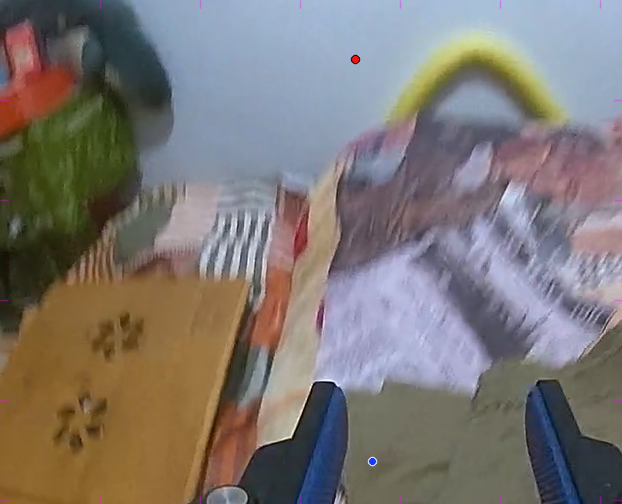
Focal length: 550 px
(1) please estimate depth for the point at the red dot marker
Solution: Approximately 141.2cm
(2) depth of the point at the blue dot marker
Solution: Approximately 42.0cm
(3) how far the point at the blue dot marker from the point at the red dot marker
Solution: Approximately 120.7cm
